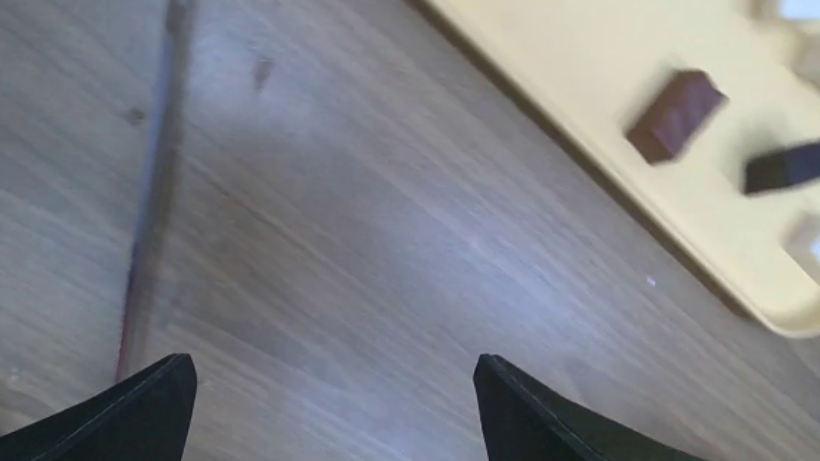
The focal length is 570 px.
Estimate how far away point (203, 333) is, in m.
0.231
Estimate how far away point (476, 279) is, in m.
0.249
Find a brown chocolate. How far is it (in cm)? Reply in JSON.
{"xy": [663, 132], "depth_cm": 22.8}
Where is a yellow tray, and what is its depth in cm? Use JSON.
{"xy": [588, 22], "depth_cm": 22.7}
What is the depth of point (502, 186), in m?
0.240
